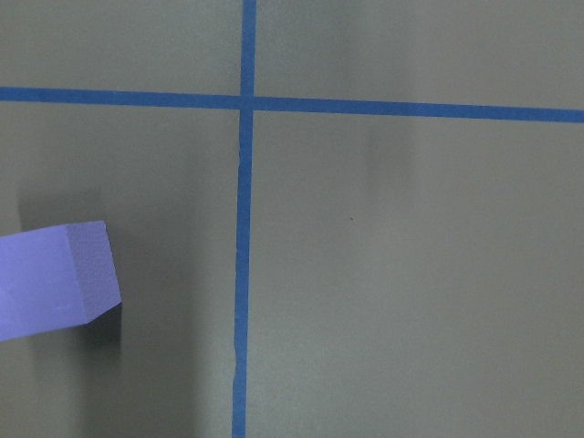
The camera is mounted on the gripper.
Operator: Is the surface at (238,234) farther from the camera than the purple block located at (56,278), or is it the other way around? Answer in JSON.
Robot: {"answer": "surface at (238,234)"}
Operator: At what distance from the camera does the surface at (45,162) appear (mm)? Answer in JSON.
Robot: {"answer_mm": 305}
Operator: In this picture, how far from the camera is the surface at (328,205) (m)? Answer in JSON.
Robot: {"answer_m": 0.318}
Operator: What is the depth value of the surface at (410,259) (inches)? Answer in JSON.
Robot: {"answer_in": 12.7}
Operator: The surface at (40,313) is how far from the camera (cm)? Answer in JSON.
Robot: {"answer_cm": 24.9}
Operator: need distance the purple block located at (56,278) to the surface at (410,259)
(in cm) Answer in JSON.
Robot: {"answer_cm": 24.2}
